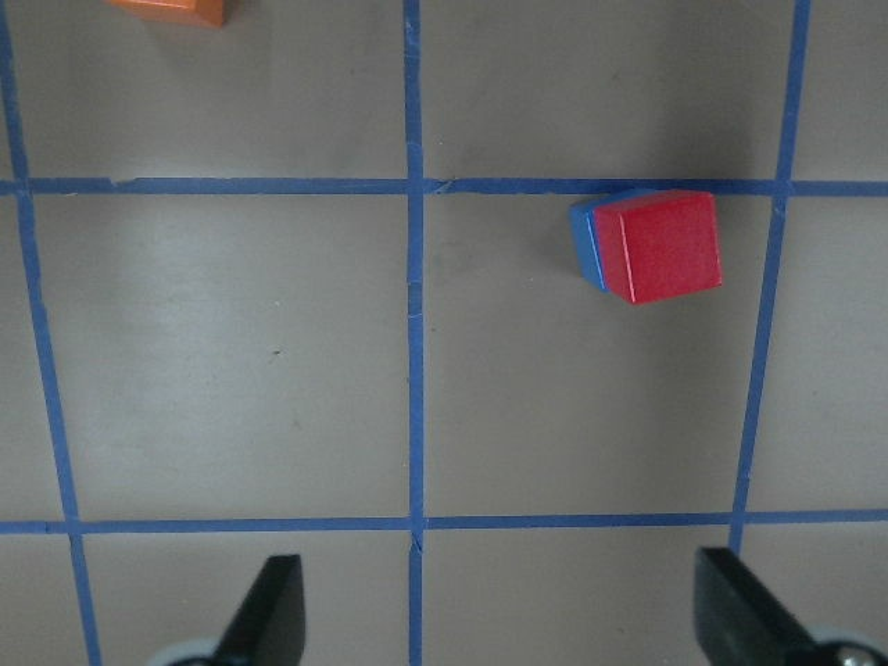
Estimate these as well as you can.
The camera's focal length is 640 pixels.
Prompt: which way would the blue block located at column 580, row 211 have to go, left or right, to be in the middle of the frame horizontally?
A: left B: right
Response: A

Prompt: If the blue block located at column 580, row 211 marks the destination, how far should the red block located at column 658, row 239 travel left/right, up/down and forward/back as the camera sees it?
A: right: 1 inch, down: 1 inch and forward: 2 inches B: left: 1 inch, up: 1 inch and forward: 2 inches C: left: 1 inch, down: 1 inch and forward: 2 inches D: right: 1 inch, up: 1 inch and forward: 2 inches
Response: B

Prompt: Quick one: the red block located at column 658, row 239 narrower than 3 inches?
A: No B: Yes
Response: B

